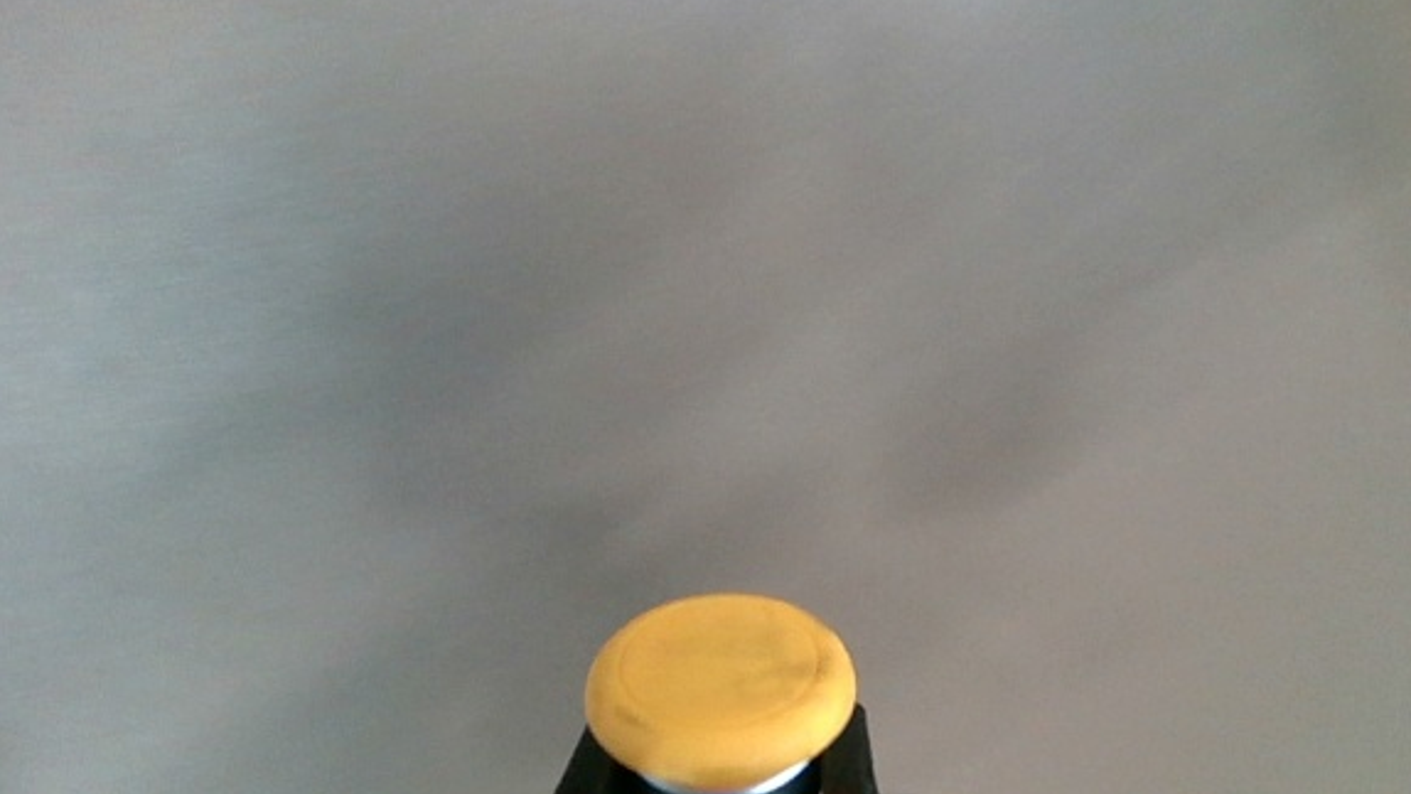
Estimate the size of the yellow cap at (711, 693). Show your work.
Real size ≈ 3.7 cm
Opposite edges: (586, 693), (854, 693)
Size in pixels = 854 − 586 = 268 px
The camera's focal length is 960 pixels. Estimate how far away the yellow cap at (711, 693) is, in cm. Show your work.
Distance = focal length × real size / size in pixels = 960 × 3.7 / 268 = 13.3 cm
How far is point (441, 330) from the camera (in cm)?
22.4
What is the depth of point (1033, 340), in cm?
23.9
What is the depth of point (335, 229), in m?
0.211
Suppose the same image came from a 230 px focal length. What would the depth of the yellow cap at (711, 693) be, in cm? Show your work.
Distance = focal length × real size / size in pixels = 230 × 3.7 / 268 = 3.2 cm
